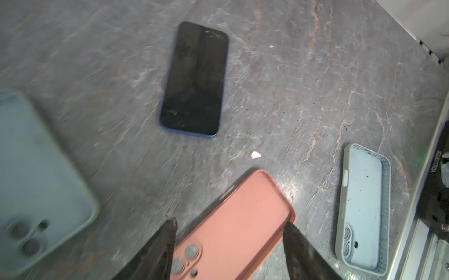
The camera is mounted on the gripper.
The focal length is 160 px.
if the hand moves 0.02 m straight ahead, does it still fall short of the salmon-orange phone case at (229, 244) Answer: yes
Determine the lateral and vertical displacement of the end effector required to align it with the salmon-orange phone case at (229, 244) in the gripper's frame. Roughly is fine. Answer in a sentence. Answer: The sideways and vertical offset from the gripper's axis to the salmon-orange phone case at (229, 244) is 0.00 m right and 0.09 m down.
